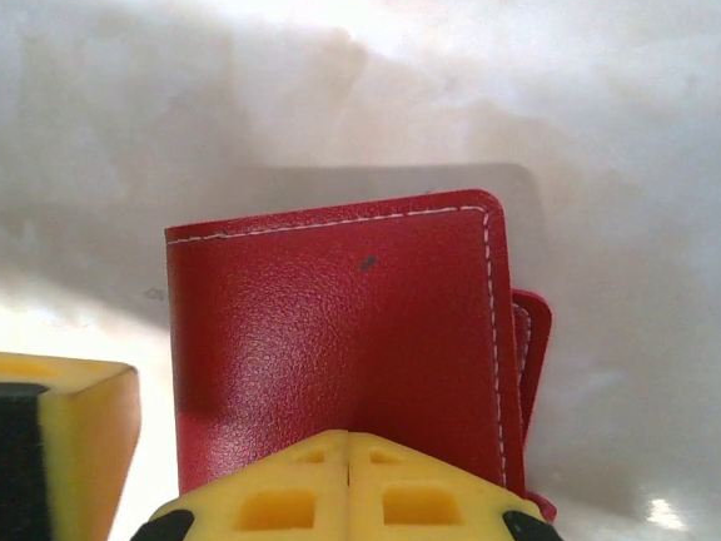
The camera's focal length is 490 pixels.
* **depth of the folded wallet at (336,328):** 9.0 cm
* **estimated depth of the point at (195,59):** 11.1 cm
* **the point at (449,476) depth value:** 7.3 cm
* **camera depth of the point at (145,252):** 12.2 cm
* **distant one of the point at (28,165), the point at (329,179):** the point at (28,165)
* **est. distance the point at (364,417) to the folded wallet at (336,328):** 1.7 cm
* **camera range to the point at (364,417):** 9.1 cm
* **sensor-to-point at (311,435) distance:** 9.4 cm
